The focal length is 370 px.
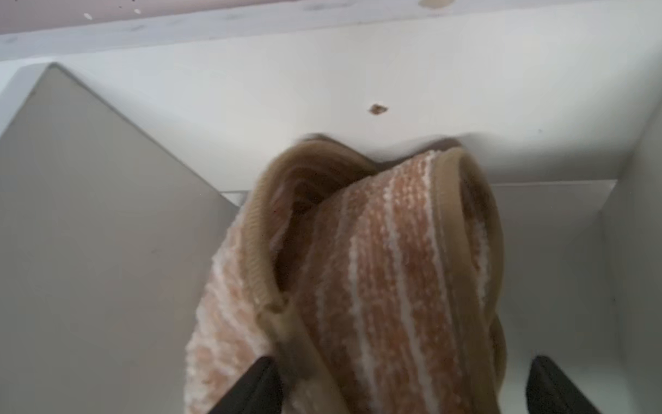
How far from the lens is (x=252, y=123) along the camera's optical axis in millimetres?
133

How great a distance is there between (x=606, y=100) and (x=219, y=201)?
0.166m

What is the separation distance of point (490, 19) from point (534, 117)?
4.2 cm

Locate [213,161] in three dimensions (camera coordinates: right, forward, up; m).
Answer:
(-0.046, 0.162, 0.018)

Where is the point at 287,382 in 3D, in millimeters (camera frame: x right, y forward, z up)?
(-9, 96, -39)

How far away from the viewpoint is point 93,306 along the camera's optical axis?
0.453 feet

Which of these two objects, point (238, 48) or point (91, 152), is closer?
point (238, 48)

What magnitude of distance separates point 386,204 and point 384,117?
2.9 cm

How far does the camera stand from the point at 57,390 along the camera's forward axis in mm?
129

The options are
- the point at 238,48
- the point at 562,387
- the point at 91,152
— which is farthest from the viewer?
the point at 91,152

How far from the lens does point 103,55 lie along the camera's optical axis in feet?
0.381

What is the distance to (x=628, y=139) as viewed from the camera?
109mm

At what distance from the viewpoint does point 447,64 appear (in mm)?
94

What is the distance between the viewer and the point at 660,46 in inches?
3.01

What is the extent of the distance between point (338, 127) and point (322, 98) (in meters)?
0.015

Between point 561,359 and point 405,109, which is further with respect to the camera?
point 561,359

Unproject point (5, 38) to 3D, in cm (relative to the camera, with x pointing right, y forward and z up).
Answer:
(-10.0, 13.3, 5.0)

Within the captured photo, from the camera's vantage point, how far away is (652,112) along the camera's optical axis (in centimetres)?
9.7

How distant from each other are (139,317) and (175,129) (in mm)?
65

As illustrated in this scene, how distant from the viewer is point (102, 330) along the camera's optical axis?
5.54 inches

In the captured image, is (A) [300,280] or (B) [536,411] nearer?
(B) [536,411]

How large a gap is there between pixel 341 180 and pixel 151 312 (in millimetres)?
86

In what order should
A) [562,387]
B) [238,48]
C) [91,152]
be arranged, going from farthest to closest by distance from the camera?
1. [91,152]
2. [238,48]
3. [562,387]
